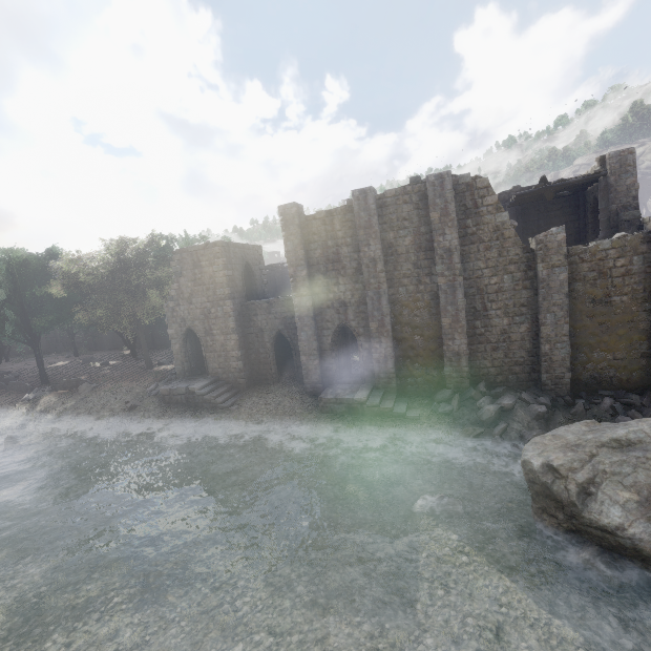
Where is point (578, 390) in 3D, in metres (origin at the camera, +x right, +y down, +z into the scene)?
(13.68, 3.49, 18.07)

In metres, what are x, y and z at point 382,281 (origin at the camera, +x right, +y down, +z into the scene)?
(3.46, -2.64, 20.23)

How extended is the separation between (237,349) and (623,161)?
87.5 ft

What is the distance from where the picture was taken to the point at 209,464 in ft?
57.9

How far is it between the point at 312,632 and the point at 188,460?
11.6 metres

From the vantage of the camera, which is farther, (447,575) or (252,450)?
(252,450)

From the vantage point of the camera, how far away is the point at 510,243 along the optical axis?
18.0 metres

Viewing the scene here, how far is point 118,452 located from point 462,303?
21.6 meters

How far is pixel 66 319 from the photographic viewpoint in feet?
100

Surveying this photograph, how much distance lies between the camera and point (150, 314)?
2720cm

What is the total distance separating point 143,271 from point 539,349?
28.9m

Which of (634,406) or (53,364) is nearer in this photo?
(634,406)

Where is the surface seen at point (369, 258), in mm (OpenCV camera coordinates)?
(2637, -4040, 20270)

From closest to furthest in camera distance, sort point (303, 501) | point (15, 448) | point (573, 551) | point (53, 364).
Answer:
point (573, 551)
point (303, 501)
point (15, 448)
point (53, 364)

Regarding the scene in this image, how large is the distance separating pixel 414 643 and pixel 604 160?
2557 cm

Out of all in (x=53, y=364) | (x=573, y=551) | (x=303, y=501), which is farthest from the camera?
(x=53, y=364)

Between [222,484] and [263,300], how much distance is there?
1270cm

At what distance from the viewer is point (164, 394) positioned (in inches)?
954

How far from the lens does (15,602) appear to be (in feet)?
35.5

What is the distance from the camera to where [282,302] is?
24.1m

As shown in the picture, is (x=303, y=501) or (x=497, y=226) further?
(x=497, y=226)

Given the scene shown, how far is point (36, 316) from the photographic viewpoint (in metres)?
29.5

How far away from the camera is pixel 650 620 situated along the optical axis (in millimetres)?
8503
